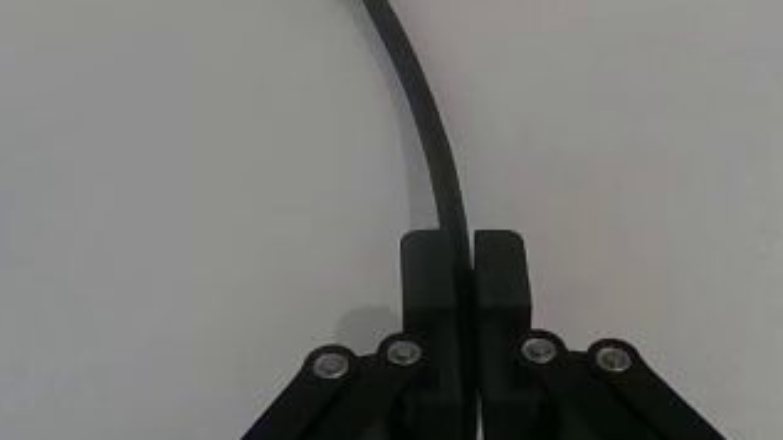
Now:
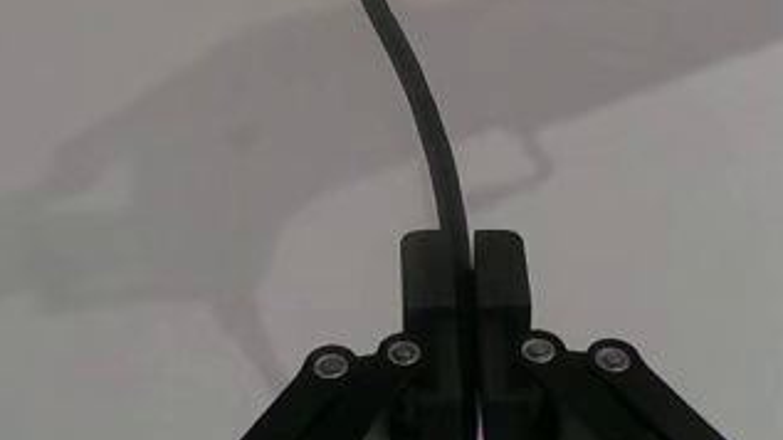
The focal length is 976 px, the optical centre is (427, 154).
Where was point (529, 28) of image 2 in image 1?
out of view
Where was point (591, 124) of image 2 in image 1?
out of view
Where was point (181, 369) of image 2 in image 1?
[176, 14]
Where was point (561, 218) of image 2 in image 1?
out of view
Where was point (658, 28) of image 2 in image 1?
out of view
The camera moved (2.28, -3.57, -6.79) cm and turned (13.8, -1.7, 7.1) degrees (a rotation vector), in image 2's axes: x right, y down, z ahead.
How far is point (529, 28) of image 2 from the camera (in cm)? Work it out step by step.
Same point in image 1: out of view, so can't triangulate
Estimated depth ≈ 34.8 cm
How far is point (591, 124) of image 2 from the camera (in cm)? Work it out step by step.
Same point in image 1: out of view, so can't triangulate
Estimated depth ≈ 31.3 cm
